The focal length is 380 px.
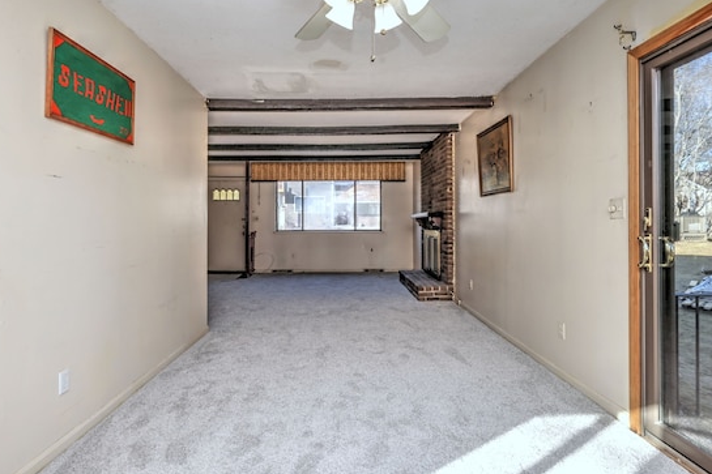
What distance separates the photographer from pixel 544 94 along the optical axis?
2.82m

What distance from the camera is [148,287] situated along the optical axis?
8.66ft

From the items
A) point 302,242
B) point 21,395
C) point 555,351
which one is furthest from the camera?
point 302,242

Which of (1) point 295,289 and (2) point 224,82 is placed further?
(1) point 295,289

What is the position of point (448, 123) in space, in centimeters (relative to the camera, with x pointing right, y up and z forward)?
(120, 147, 486)

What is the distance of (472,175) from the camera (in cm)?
445

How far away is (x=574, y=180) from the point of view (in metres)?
2.46

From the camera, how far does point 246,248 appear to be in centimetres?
790

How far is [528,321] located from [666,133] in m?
1.74

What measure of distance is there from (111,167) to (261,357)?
5.78 ft

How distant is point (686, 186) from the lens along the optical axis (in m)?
1.76

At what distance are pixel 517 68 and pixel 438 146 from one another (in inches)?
103

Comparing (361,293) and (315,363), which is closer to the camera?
(315,363)

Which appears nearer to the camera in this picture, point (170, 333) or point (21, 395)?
point (21, 395)

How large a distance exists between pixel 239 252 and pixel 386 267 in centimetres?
316

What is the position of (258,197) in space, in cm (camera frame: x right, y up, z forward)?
(-210, 84, 806)

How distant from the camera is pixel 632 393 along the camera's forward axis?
77.8 inches

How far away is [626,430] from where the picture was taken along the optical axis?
1968mm

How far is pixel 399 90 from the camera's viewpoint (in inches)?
144

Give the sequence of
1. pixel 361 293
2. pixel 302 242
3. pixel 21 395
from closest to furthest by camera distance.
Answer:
pixel 21 395 < pixel 361 293 < pixel 302 242

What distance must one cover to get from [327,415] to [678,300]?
1896mm

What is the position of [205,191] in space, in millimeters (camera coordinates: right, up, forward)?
(-1501, 457, 3756)

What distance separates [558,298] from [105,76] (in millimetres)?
3195
